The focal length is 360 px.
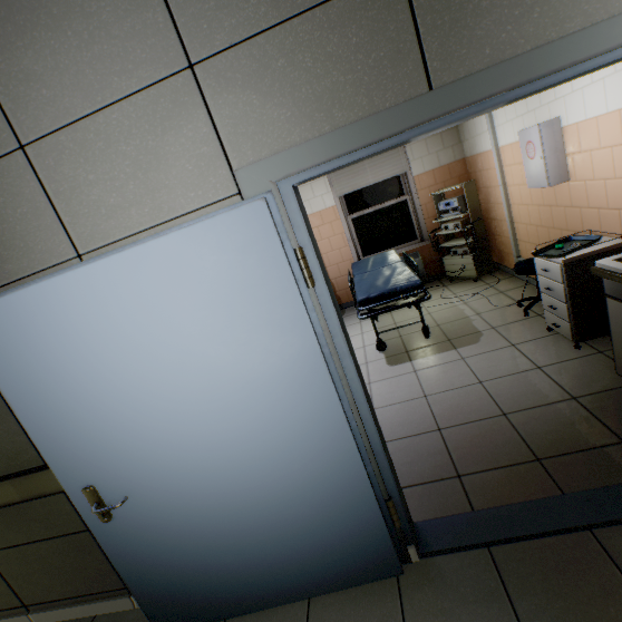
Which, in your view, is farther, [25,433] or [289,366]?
[25,433]

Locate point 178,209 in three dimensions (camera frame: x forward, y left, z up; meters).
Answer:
(1.52, 0.57, 0.44)

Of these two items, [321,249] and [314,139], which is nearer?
[314,139]

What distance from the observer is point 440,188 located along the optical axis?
19.8ft

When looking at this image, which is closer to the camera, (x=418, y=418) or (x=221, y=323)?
(x=221, y=323)

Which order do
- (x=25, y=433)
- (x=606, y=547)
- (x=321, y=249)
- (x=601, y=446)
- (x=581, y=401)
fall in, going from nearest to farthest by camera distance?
(x=606, y=547) → (x=25, y=433) → (x=601, y=446) → (x=581, y=401) → (x=321, y=249)

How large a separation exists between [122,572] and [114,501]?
1.53 feet

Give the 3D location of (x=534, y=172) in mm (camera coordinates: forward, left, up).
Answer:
(3577, -2234, 1391)

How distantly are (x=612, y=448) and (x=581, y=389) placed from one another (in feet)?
2.09

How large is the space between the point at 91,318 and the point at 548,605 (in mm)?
2362

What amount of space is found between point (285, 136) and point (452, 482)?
2.30 meters

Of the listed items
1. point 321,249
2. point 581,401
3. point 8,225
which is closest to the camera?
point 8,225

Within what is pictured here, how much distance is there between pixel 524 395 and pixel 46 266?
333 centimetres

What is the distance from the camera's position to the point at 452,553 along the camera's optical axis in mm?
1950

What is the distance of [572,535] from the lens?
1832 mm

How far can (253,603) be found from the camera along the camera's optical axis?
197 centimetres

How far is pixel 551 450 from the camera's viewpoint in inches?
92.0

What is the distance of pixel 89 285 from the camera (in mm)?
1473

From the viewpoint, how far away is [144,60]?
4.44 feet

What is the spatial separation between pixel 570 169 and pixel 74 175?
13.0 ft

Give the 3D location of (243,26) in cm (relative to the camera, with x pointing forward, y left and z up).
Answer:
(129, 25, 104)

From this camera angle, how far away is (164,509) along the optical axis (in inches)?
70.6

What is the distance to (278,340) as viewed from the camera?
60.6 inches
